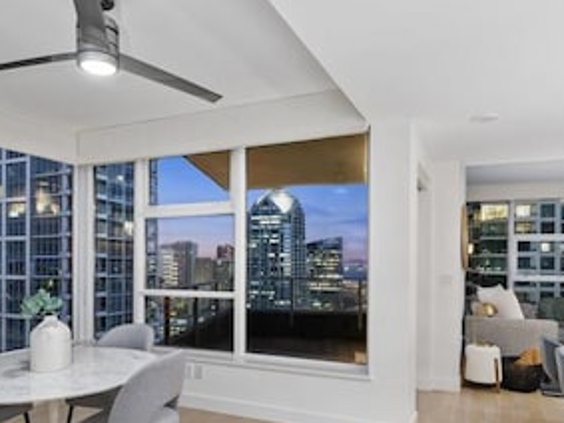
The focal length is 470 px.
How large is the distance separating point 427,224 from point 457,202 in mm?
444

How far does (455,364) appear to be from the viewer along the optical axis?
14.8 ft

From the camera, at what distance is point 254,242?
13.2ft

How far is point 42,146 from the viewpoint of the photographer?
440cm

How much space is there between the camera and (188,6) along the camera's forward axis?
95.9 inches

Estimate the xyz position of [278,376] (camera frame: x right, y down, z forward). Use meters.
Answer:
(-0.03, 1.34, 3.67)

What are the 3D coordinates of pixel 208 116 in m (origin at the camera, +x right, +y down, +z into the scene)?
(-0.62, -0.76, 4.12)

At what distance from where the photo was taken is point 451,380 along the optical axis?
4.47 m

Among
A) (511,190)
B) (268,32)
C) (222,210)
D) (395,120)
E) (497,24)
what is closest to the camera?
(497,24)

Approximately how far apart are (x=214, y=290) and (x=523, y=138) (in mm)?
2953

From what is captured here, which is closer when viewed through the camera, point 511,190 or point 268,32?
point 268,32

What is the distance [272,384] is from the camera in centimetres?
367

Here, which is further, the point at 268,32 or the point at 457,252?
the point at 457,252

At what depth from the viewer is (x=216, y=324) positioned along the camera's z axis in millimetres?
4143

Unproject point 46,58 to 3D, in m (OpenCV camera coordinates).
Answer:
(-1.07, -0.67, 2.27)

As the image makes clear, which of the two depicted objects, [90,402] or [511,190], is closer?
[90,402]

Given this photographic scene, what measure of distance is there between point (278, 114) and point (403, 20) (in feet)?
5.91

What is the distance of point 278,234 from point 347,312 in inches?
34.5

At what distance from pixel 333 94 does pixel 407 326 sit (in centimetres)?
177

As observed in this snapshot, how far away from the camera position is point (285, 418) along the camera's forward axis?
11.7ft

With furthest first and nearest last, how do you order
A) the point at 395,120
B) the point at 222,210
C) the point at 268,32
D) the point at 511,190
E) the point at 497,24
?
the point at 511,190
the point at 222,210
the point at 395,120
the point at 268,32
the point at 497,24

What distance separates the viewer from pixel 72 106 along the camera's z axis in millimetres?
4032

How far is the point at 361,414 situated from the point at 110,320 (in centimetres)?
268
